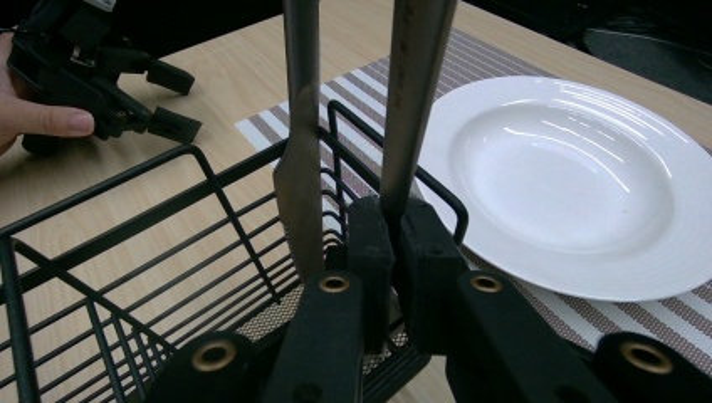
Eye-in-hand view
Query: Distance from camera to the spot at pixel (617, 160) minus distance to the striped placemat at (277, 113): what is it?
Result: -74mm
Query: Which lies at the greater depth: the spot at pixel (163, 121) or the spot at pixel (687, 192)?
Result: the spot at pixel (163, 121)
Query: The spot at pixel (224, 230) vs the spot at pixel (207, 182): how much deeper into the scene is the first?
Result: 155mm
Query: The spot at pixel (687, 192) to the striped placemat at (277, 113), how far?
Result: 329mm
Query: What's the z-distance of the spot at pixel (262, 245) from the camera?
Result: 262mm
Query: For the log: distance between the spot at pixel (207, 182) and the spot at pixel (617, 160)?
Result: 303mm
